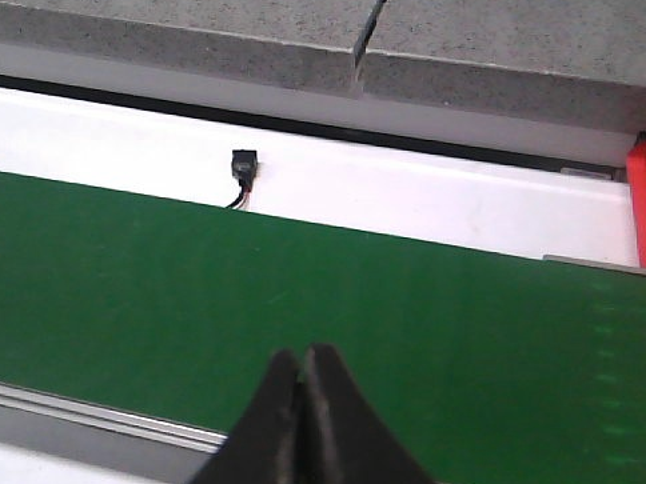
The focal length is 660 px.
[request] Tell me how far into the scene the point at 325,76 sits, measured from the camera. (Unit: inches) A rough figure will do. Digits only.
[reply] 21
[request] Tell me how far into the scene the point at 511,399 sits, measured from the camera. (Unit: inches) A rough figure will do. Digits only.
[reply] 13
[request] Tell me how far into the scene the point at 510,142 sits, measured from the camera. (Unit: inches) A rough figure will do. Digits only.
[reply] 22
[request] Tell me how far into the scene the point at 0,388 sits, measured from the camera. (Unit: inches) A rough figure will do. Digits only.
[reply] 13
[request] Tell me how far into the scene the point at 471,235 sits, measured from the camera. (Unit: inches) A rough figure will do. Digits only.
[reply] 20
